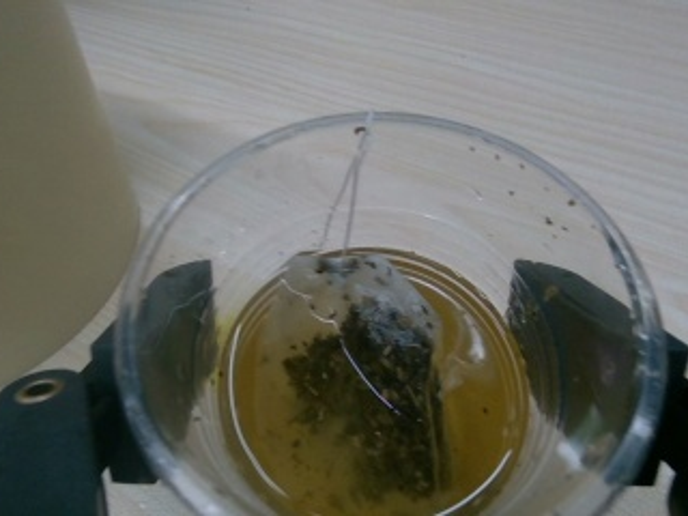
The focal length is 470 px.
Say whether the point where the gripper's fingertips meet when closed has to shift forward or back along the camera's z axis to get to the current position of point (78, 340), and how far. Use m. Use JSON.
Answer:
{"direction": "forward", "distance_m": 0.051}

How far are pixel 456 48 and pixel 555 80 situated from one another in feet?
0.193

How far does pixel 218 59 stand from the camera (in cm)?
27.3

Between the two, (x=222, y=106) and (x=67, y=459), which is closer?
(x=67, y=459)

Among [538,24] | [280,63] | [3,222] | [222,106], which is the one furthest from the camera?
[538,24]

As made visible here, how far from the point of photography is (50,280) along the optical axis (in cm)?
14.6

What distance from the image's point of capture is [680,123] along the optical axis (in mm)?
233

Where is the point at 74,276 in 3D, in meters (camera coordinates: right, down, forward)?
(-0.092, 0.006, 0.154)

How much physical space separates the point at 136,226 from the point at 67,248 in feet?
0.134

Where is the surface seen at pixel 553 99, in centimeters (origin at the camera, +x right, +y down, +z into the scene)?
(10.8, -8.2, 24.6)

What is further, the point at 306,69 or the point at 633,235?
the point at 306,69

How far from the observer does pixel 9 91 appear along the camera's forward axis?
114 millimetres

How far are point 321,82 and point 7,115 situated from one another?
0.170m

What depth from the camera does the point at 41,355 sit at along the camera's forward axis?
15.7 centimetres

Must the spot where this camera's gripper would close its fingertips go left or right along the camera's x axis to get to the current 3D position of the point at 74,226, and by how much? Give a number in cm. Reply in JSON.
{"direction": "left", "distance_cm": 9.2}

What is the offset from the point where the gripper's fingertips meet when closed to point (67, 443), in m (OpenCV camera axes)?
(-0.034, 0.015, -0.062)

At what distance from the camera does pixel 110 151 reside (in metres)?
0.167

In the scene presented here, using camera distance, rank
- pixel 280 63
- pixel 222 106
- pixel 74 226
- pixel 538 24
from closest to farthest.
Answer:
pixel 74 226
pixel 222 106
pixel 280 63
pixel 538 24

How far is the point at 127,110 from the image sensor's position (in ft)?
0.802

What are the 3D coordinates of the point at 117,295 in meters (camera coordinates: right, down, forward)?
(-0.087, 0.014, 0.175)

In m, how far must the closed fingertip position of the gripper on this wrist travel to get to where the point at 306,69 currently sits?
0.191

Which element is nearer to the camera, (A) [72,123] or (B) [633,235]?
(A) [72,123]

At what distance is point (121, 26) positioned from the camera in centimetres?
30.0

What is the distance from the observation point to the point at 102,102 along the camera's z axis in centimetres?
24.9

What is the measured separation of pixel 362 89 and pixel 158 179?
11.8 cm

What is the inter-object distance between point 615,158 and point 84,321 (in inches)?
9.28

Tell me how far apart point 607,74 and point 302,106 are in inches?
6.57
